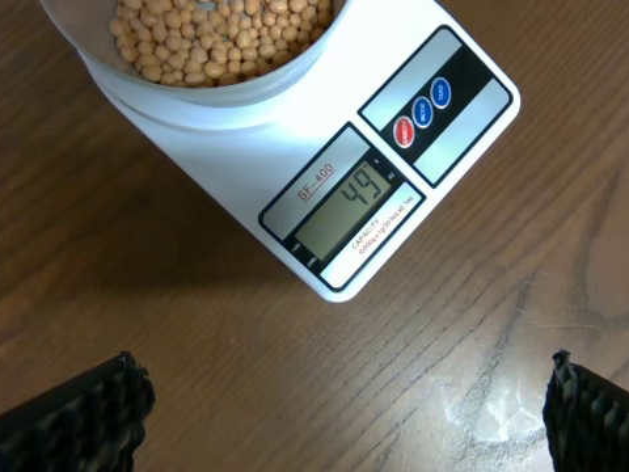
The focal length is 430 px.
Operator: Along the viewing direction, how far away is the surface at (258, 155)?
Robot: 0.211 m
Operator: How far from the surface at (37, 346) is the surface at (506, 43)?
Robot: 0.301 m
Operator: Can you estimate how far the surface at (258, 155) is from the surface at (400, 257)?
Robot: 0.091 m
